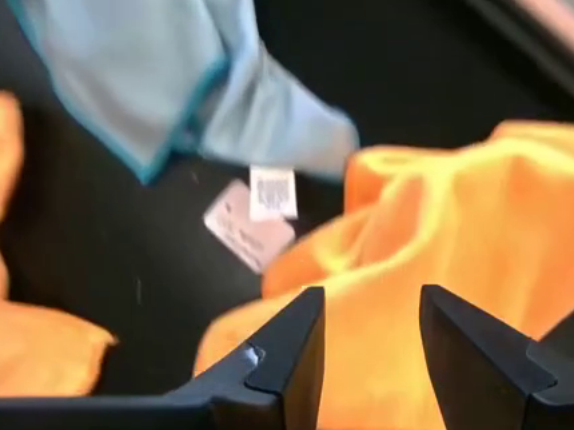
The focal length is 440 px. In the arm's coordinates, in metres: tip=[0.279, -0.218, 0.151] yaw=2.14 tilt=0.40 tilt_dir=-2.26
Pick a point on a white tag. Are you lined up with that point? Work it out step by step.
White tag: pixel (256, 208)
Where the gripper would land: (392, 279)
Error right in the image ≈ -0.073 m
Error up in the image ≈ 0.036 m
Image right, in the arm's axes = (cos(yaw), sin(yaw)) = (cos(2.14), sin(2.14)) = (-0.539, 0.842)
Image up, in the arm's axes = (-sin(yaw), cos(yaw)) = (-0.842, -0.539)
Move = error right × image right + error up × image up = -0.073 × (-0.539, 0.842) + 0.036 × (-0.842, -0.539) = (0.009, -0.081) m
New position = tip + move = (0.279, -0.218) + (0.009, -0.081) = (0.288, -0.299) m
Distance to move = √(0.009² + (-0.081)²) = 0.081 m
Lined up (within 0.02 m)? 0.081 ≥ 0.02, so no
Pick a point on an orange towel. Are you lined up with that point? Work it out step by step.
Orange towel: pixel (453, 265)
Where the gripper would land: (392, 279)
Error right in the image ≈ 0.028 m
Error up in the image ≈ 0.007 m
Image right, in the arm's axes = (cos(yaw), sin(yaw)) = (cos(2.14), sin(2.14)) = (-0.539, 0.842)
Image up, in the arm's axes = (-sin(yaw), cos(yaw)) = (-0.842, -0.539)
Move = error right × image right + error up × image up = 0.028 × (-0.539, 0.842) + 0.007 × (-0.842, -0.539) = (-0.021, 0.020) m
New position = tip + move = (0.279, -0.218) + (-0.021, 0.020) = (0.258, -0.198) m
Distance to move = √((-0.021)² + 0.020²) = 0.029 m
Lined up (within 0.02 m)? 0.029 ≥ 0.02, so no
